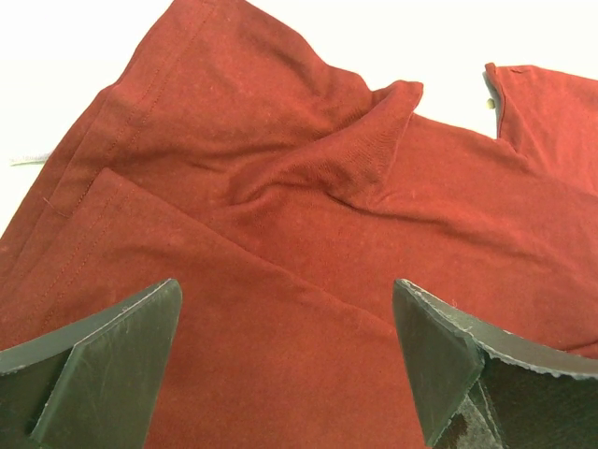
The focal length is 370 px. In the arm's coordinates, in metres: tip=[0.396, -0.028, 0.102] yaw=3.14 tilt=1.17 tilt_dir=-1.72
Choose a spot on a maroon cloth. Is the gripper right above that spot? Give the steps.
Maroon cloth: pixel (239, 168)
Where the gripper would land: (242, 306)
Gap right in the image ≈ -0.008 m
Gap up in the image ≈ 0.090 m
Image right, in the arm's axes = (cos(yaw), sin(yaw)) = (cos(3.14), sin(3.14)) = (-1.000, 0.002)
Image up, in the arm's axes = (-sin(yaw), cos(yaw)) = (-0.002, -1.000)
Move = gap right × image right + gap up × image up = -0.008 × (-1.000, 0.002) + 0.090 × (-0.002, -1.000) = (0.008, -0.090) m
New position = tip + move = (0.396, -0.028) + (0.008, -0.090) = (0.404, -0.118) m
Distance to move = √(0.008² + (-0.090)²) = 0.090 m
Lined up (within 0.02 m)? 0.090 ≥ 0.02, so no
